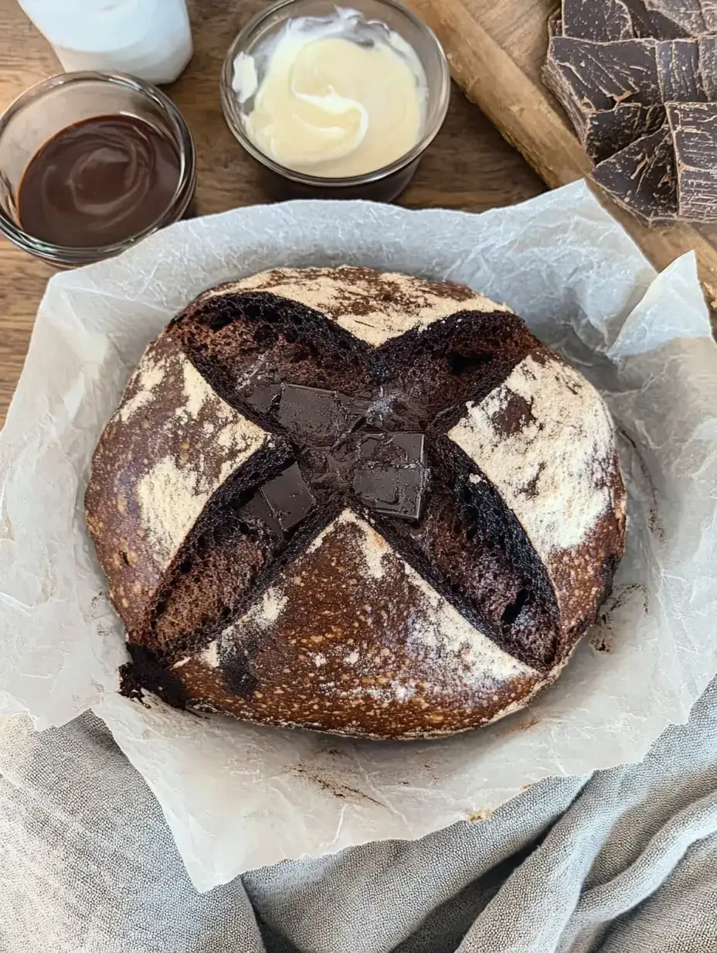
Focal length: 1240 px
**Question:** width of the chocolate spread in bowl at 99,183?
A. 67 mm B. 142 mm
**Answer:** A

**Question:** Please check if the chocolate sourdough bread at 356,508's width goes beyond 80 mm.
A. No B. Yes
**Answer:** B

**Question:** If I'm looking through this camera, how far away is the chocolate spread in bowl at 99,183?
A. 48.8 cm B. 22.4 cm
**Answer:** A

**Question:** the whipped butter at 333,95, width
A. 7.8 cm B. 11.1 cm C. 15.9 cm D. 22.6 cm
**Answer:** A

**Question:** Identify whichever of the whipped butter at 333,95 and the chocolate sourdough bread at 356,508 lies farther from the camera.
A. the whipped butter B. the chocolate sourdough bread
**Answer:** A

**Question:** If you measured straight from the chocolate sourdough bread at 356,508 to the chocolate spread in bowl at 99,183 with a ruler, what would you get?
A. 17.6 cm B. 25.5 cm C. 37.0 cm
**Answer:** A

